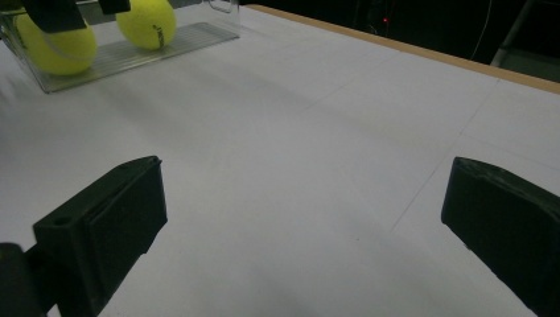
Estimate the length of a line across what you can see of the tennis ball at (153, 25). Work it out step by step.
Real span ≈ 6.0 cm
Edges: (118, 25), (175, 25)
Span in pixels = 175 - 118 = 57 px
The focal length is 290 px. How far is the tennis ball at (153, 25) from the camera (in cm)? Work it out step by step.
Distance from the camera = focal length × real span / span in pixels = 290 × 6.0 / 57 = 30.5 cm
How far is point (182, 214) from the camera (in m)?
0.170
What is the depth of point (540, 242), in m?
0.063
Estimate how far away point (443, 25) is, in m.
1.373
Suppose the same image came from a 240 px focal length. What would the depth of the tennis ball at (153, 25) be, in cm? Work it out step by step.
Distance from the camera = focal length × real span / span in pixels = 240 × 6.0 / 57 = 25.3 cm
